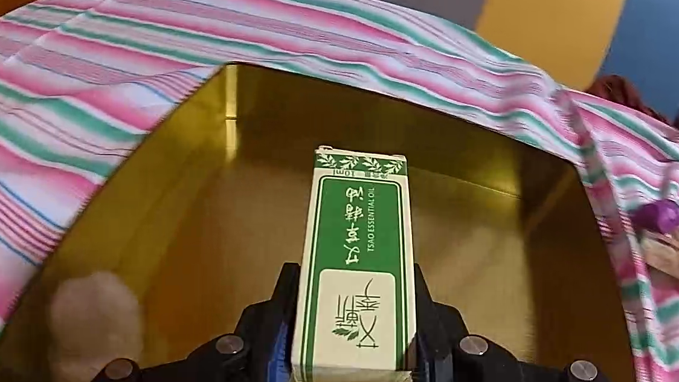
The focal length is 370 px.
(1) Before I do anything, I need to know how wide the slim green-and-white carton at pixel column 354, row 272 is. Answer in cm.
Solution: Width-wise, the slim green-and-white carton at pixel column 354, row 272 comes in at 2.9 cm.
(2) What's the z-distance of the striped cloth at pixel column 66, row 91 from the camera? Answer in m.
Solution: From the lens, the striped cloth at pixel column 66, row 91 is about 0.260 m away.
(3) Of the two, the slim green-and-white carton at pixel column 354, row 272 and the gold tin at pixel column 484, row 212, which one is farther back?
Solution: For the slim green-and-white carton at pixel column 354, row 272 versus the gold tin at pixel column 484, row 212, the deeper object is the gold tin.
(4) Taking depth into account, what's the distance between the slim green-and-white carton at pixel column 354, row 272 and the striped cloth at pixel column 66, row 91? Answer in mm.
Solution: The Euclidean distance from the slim green-and-white carton at pixel column 354, row 272 to the striped cloth at pixel column 66, row 91 measures 323 mm.
